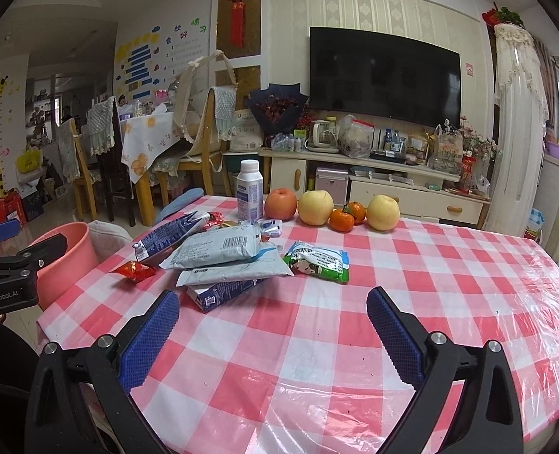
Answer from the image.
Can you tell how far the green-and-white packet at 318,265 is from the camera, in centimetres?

I'd estimate 34.0 centimetres.

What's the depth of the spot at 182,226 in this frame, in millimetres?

The camera is 335 millimetres from the spot at 182,226.

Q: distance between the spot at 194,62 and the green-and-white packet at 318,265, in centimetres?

I get 132.4 centimetres.

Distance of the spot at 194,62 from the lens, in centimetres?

The camera is 101.1 centimetres from the spot at 194,62.

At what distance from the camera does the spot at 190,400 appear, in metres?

The spot at 190,400 sits about 0.163 metres away.

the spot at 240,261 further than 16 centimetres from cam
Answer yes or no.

Yes.

